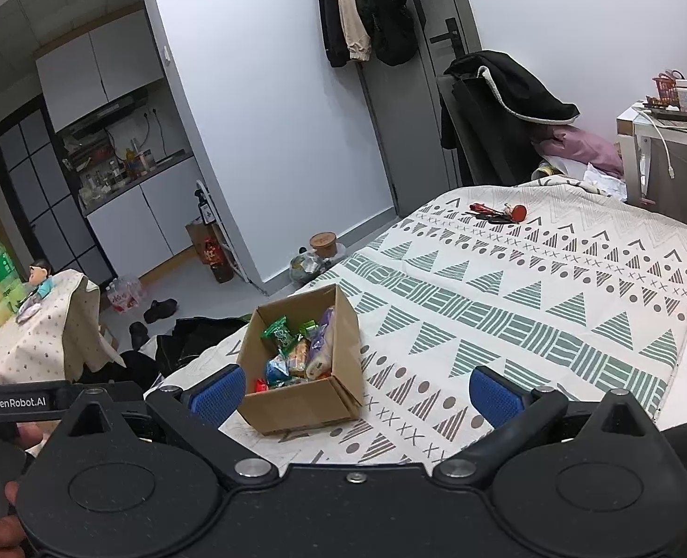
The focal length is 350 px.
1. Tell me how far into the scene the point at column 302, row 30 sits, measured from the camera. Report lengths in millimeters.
It's 1392 mm away.
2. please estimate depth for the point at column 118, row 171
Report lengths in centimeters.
That's 220.5 cm.
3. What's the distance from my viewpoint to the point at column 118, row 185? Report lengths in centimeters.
Depth: 218.1 cm.
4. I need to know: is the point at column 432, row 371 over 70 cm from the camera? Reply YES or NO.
NO.
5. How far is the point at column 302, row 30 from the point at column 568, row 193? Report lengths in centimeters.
Around 144.5 cm, point to point.
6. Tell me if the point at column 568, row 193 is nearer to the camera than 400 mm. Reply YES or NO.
NO.
